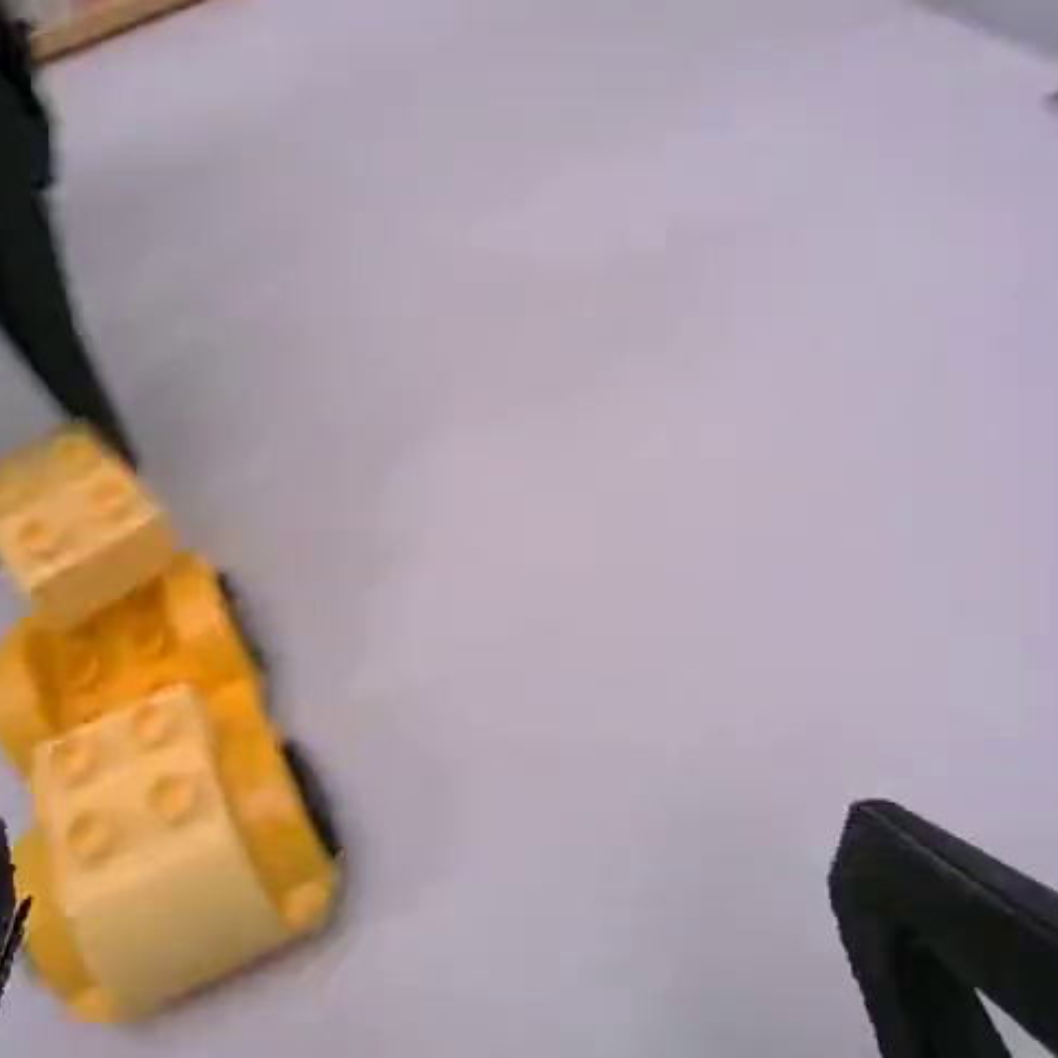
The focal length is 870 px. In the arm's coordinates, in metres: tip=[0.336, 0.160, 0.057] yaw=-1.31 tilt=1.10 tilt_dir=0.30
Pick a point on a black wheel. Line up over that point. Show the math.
Black wheel: at (314, 794)
Going straight down, the gripper lands at: (473, 1002)
Gap right in the image ≈ -0.032 m
Gap up in the image ≈ 0.038 m
Image right, in the arm's axes = (cos(yaw), sin(yaw)) = (cos(-1.31), sin(-1.31)) = (0.258, -0.966)
Image up, in the arm's axes = (-sin(yaw), cos(yaw)) = (0.966, 0.258)
Move = gap right × image right + gap up × image up = -0.032 × (0.258, -0.966) + 0.038 × (0.966, 0.258) = (0.028, 0.041) m
New position = tip + move = (0.336, 0.160) + (0.028, 0.041) = (0.364, 0.201) m
Distance to move = √(0.028² + 0.041²) = 0.050 m
Lined up to begin with (within 0.02 m)? 0.050 ≥ 0.02, so no
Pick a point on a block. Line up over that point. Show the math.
Block: at (69, 519)
Going straight down, the gripper lands at: (473, 1002)
Gap right in the image ≈ -0.078 m
Gap up in the image ≈ 0.083 m
Image right, in the arm's axes = (cos(yaw), sin(yaw)) = (cos(-1.31), sin(-1.31)) = (0.258, -0.966)
Image up, in the arm's axes = (-sin(yaw), cos(yaw)) = (0.966, 0.258)
Move = gap right × image right + gap up × image up = -0.078 × (0.258, -0.966) + 0.083 × (0.966, 0.258) = (0.060, 0.097) m
New position = tip + move = (0.336, 0.160) + (0.060, 0.097) = (0.396, 0.257) m
Distance to move = √(0.060² + 0.097²) = 0.114 m
Lined up to begin with (within 0.02 m)? 0.114 ≥ 0.02, so no
